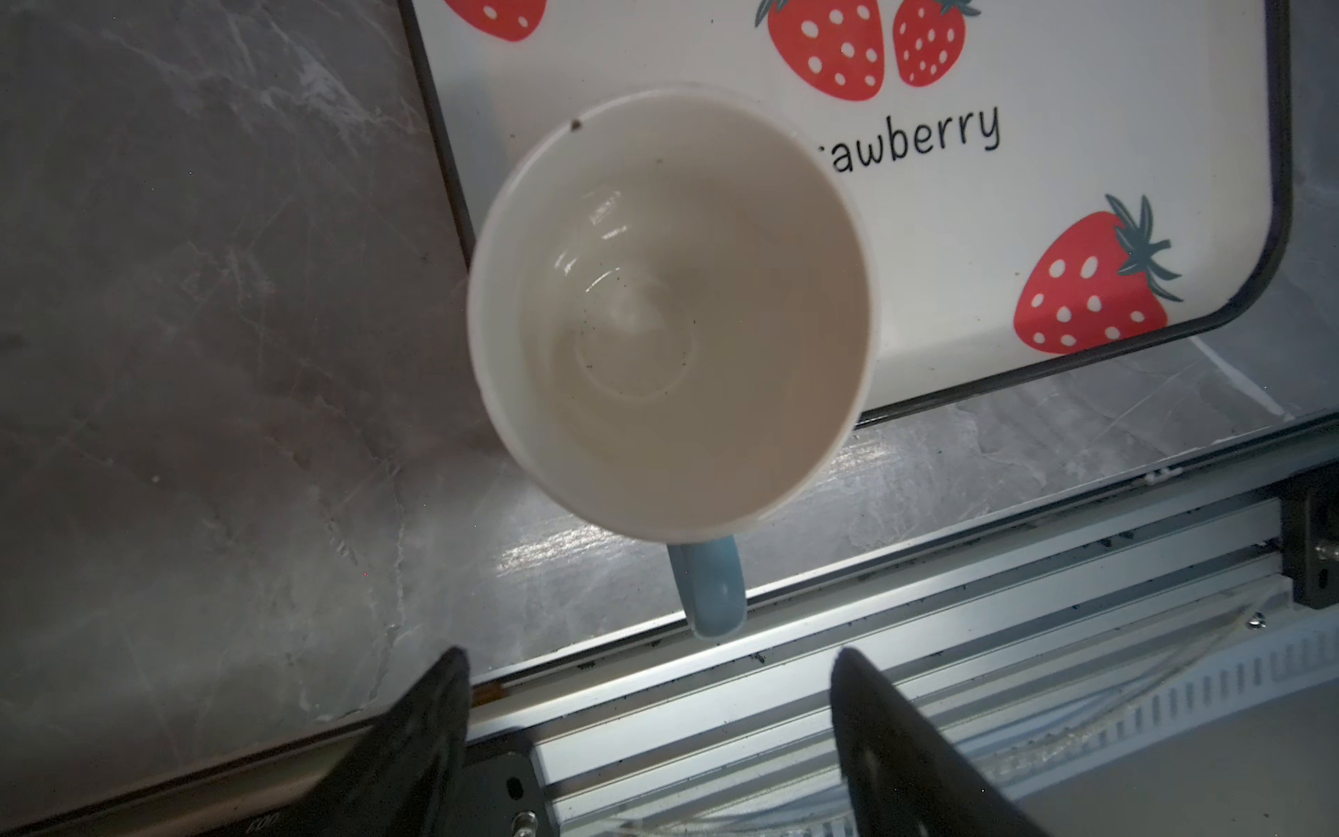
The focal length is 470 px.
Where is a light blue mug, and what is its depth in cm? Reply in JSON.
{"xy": [671, 309], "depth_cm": 18.4}
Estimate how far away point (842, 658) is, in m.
0.094
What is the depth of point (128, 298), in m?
0.174
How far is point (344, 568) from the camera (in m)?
0.196
